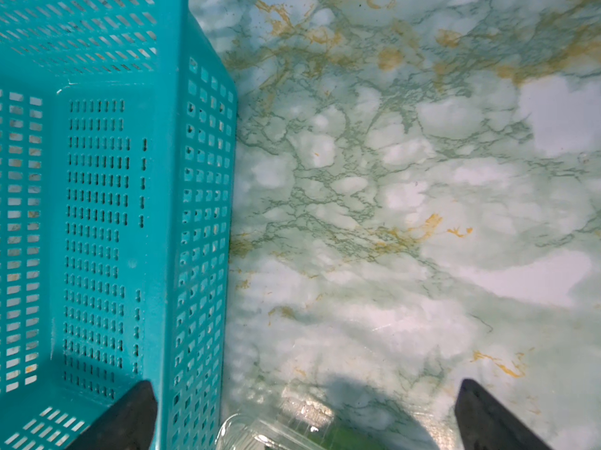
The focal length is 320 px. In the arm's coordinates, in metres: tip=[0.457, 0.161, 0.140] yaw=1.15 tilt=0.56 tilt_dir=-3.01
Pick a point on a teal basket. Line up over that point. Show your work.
Teal basket: pixel (198, 185)
Where the gripper would land: (354, 301)
Gap right in the picture ≈ -0.076 m
Gap up in the picture ≈ 0.067 m
Picture right, in the arm's axes = (cos(yaw), sin(yaw)) = (cos(1.15), sin(1.15)) = (0.408, 0.913)
Picture up, in the arm's axes = (-sin(yaw), cos(yaw)) = (-0.913, 0.408)
Move = gap right × picture right + gap up × picture up = -0.076 × (0.408, 0.913) + 0.067 × (-0.913, 0.408) = (-0.092, -0.042) m
Target = tip + move = (0.457, 0.161) + (-0.092, -0.042) = (0.365, 0.119) m
Distance to move = √((-0.092)² + (-0.042)²) = 0.101 m
Lined up before moving (within 0.02 m)? 0.101 ≥ 0.02, so no
